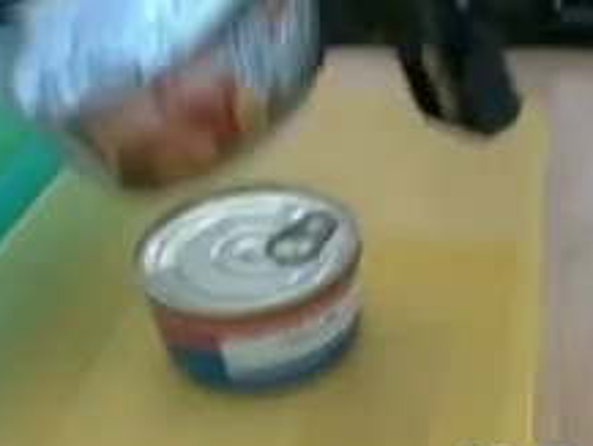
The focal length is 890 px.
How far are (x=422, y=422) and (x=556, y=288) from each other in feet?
0.31

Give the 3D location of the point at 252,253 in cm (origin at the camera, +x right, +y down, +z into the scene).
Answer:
(-1.5, 1.2, 33.0)

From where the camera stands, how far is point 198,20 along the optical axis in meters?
0.25

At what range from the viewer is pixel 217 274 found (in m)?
0.32

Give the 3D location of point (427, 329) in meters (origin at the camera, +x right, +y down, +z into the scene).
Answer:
(0.053, 0.043, 0.349)

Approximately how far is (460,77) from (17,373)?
187 millimetres

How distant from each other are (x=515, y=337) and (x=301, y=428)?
0.279 feet

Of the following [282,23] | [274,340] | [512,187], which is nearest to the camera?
[282,23]

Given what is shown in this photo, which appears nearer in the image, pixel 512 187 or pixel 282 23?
pixel 282 23

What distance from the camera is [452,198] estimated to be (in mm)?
395

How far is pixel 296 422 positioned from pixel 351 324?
45 millimetres

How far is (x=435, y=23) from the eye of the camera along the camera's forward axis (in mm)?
288

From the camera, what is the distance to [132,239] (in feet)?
1.32

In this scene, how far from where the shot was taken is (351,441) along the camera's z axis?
1.002 feet

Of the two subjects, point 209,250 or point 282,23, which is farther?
point 209,250

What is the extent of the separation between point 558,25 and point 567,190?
6.58 inches

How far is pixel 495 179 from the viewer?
39.1 centimetres

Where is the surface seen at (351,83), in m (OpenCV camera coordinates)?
(0.034, -0.081, 0.539)

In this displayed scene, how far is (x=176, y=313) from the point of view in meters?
0.31

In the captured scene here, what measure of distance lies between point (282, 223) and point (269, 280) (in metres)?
0.03

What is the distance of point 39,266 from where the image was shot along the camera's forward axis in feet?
1.14

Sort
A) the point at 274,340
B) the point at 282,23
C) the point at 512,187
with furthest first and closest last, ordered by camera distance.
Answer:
the point at 512,187 → the point at 274,340 → the point at 282,23
